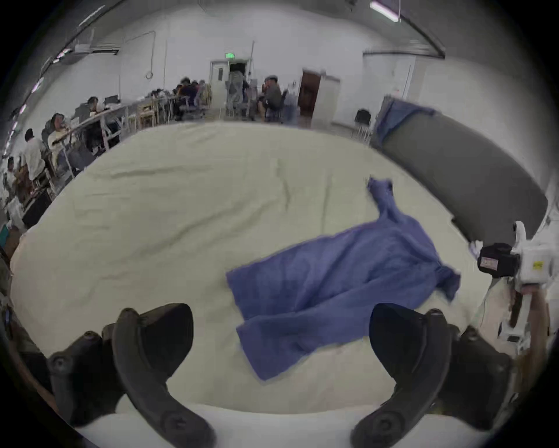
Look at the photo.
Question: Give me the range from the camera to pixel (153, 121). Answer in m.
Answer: Somewhere near 3.144 metres.

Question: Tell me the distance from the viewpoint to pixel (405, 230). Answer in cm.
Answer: Depth: 36.1 centimetres.

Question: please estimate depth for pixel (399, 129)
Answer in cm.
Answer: Around 89.9 centimetres.

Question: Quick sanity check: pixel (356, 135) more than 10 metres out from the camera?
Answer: Nope.

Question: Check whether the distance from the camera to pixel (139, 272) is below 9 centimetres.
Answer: Nope.

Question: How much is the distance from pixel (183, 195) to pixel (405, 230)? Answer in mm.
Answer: roughly 571 millimetres

